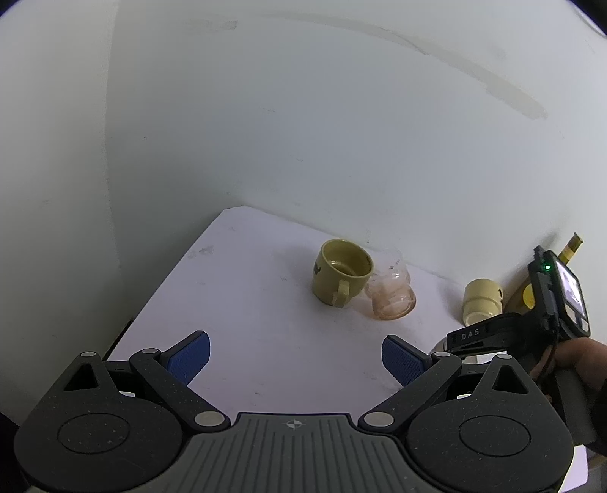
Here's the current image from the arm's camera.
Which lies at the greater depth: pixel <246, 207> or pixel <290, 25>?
Pixel <246, 207>
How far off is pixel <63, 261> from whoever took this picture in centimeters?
43.7 cm
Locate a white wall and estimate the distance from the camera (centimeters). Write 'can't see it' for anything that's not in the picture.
<303, 114>, 40.8 cm
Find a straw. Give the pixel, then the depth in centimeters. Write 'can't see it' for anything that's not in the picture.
can't see it
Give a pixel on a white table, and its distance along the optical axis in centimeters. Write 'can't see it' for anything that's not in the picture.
<246, 322>, 34.9 cm
